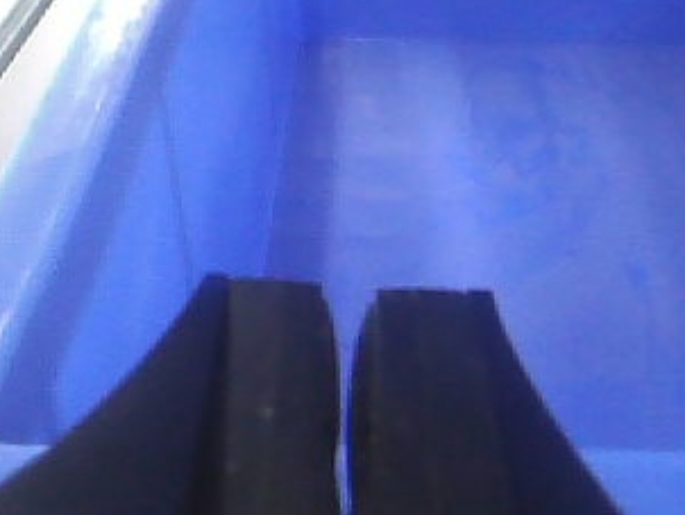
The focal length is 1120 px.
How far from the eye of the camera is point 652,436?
0.386 m

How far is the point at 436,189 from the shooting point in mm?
494

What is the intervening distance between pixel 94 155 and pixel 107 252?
2.0 cm

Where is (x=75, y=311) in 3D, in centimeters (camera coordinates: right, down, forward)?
(-4.9, 1.0, 20.8)

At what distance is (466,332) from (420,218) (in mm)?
372

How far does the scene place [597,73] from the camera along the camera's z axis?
57.0cm

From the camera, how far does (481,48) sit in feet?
1.933

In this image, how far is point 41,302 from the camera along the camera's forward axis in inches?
7.68

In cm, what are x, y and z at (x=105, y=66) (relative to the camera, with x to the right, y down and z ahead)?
(-5.4, -4.3, 25.3)

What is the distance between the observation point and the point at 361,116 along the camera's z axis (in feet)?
1.773

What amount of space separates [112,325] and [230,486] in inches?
5.83

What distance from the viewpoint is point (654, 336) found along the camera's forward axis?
424 mm

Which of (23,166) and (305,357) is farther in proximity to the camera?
(23,166)

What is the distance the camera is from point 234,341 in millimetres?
103

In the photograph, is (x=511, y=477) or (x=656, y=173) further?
(x=656, y=173)

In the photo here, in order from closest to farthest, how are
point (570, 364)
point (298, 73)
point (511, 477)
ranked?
point (511, 477) → point (570, 364) → point (298, 73)

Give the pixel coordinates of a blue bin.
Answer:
(640, 223)

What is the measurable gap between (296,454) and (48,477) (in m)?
0.020
